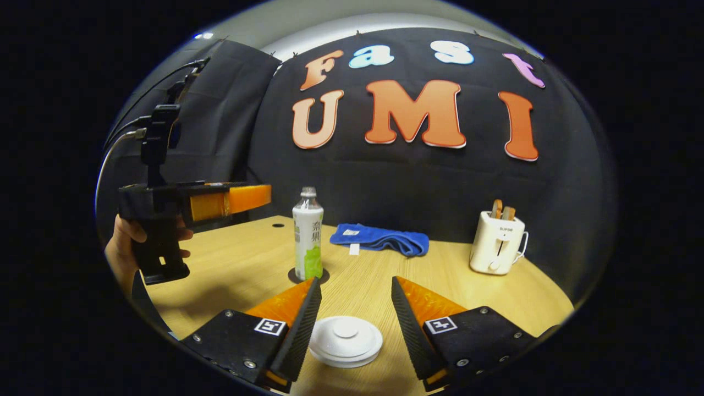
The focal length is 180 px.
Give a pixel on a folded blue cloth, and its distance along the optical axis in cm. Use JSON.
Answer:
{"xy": [379, 239], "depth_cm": 52.2}

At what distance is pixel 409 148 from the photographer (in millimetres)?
544

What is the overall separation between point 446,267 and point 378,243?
222 mm

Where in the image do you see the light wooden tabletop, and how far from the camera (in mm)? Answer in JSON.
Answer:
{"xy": [451, 285], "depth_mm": 294}

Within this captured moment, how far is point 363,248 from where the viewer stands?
527 mm

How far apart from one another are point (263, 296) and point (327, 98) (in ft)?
2.686

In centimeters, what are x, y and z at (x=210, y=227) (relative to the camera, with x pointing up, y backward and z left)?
(-15.8, -71.9, 79.3)

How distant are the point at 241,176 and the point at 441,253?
1.058 metres

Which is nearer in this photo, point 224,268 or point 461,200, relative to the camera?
point 224,268

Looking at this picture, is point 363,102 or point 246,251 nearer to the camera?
point 246,251

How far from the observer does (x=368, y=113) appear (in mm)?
575

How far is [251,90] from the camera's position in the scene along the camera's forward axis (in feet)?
2.486

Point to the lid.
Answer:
(345, 340)

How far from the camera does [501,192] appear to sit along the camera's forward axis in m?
0.411

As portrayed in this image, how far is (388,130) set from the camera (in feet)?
1.843

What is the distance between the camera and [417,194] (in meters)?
0.566

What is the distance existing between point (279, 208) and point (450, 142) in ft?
2.730

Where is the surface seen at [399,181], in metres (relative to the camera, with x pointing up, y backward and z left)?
(0.082, -0.587, -0.156)

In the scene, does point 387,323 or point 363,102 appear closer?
point 387,323

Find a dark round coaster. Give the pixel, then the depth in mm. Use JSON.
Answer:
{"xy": [325, 275], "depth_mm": 358}

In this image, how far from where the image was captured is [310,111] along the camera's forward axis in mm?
690
